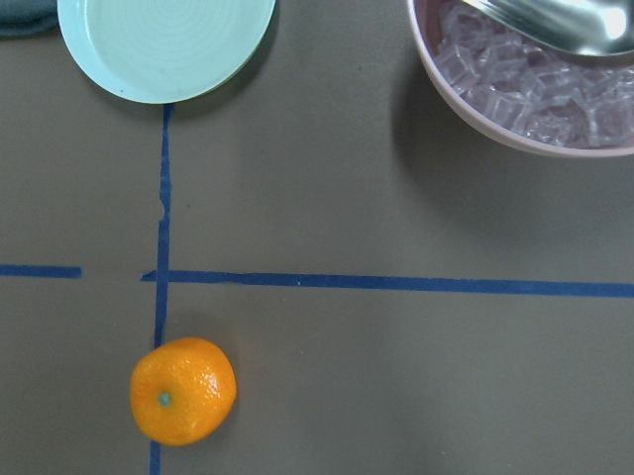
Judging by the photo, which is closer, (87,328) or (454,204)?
(454,204)

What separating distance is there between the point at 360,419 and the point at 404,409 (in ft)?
0.113

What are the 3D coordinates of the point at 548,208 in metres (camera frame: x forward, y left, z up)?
(0.334, -0.168, 0.020)

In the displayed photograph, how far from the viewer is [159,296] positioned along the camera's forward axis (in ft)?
1.226

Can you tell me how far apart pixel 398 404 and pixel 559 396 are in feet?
0.375

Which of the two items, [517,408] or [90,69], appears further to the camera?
[90,69]

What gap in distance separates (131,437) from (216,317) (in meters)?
0.123

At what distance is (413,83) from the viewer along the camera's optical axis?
13.83 inches

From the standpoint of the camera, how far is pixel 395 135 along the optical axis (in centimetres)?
35.2

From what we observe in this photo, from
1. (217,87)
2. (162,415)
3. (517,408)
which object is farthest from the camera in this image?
(217,87)

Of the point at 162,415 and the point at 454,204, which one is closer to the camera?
the point at 162,415

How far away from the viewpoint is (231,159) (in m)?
0.370

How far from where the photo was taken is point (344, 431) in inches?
13.74

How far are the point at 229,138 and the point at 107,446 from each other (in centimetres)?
27.3

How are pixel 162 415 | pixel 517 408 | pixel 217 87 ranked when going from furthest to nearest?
1. pixel 217 87
2. pixel 517 408
3. pixel 162 415

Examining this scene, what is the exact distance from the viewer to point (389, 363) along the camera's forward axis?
0.346 metres

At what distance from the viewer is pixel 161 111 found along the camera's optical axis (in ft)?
1.246

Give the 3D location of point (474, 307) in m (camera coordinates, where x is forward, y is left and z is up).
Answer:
(0.339, -0.115, -0.053)

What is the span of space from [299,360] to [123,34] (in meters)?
0.307

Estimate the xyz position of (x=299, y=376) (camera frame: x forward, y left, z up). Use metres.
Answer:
(0.356, 0.014, -0.109)

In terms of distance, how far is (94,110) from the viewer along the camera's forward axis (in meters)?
0.388

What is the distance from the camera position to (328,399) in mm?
352

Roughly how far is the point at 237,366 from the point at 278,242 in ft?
0.340
